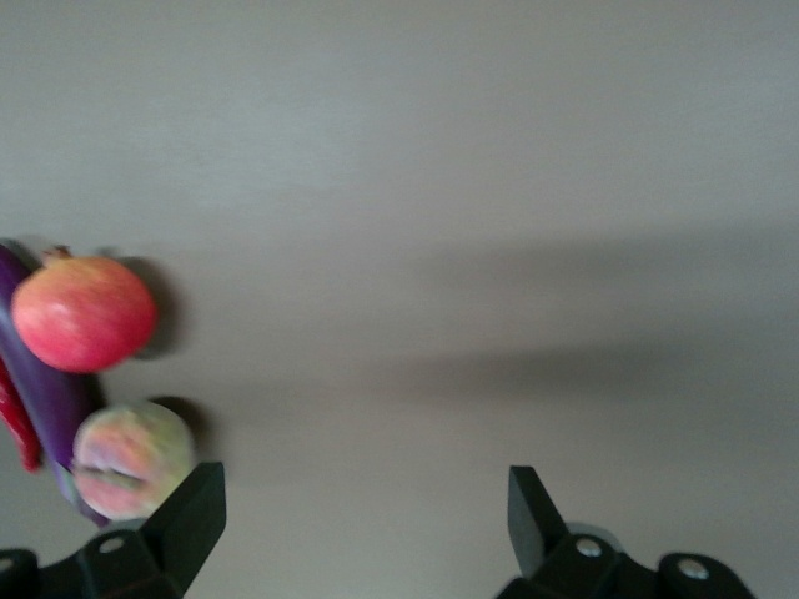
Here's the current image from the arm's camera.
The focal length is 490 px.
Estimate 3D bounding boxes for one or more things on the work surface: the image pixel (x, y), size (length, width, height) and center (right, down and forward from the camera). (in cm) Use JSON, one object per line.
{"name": "red pomegranate", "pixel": [80, 315], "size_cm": [6.9, 6.8, 7.0], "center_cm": [-20.2, 0.5, 32.4]}

